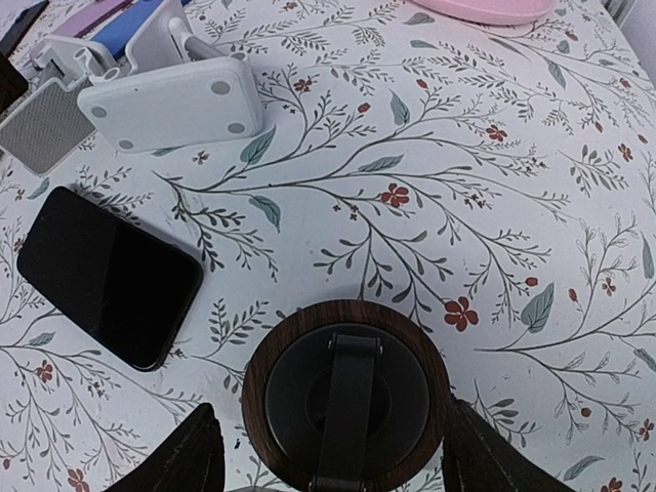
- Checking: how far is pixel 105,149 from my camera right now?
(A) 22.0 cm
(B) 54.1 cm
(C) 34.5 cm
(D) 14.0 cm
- (A)
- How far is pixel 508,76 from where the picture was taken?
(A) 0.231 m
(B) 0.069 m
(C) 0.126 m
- (A)
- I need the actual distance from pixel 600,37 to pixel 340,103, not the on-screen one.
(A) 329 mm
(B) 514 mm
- (A)
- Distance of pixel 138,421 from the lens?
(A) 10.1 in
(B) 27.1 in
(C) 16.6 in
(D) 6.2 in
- (D)
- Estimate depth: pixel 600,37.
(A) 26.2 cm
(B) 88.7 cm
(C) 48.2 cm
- (A)
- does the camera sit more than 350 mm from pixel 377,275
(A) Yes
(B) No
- (B)
